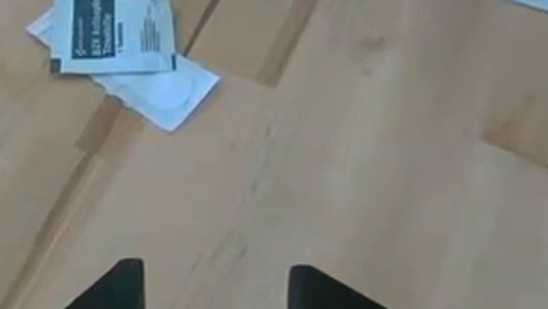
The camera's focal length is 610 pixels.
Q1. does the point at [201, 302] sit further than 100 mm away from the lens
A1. yep

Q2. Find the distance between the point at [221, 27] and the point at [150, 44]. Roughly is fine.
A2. That's roughly 36 mm.

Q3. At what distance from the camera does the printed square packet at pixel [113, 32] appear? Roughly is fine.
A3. 275 mm from the camera.

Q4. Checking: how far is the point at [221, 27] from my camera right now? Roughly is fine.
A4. 289 mm, roughly.

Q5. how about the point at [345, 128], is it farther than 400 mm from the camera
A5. nope

